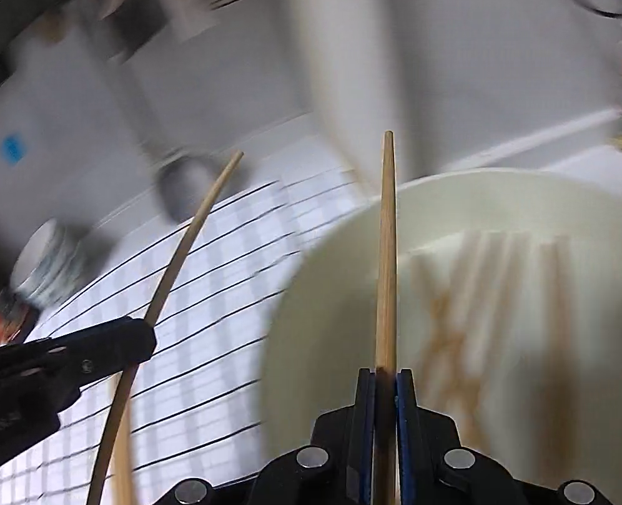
Of the spot at (564,133) and the spot at (271,0), the shallower in depth is the spot at (564,133).
The spot at (240,458) lies at roughly 26 cm from the camera.
The distance separating the spot at (449,392) and the spot at (409,236) is roughly 13 cm.
